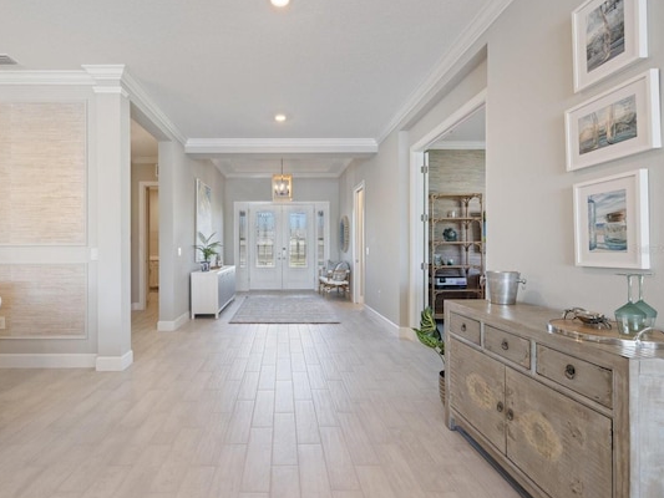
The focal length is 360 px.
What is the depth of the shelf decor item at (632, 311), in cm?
129.3
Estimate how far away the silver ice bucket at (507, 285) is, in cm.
209.0
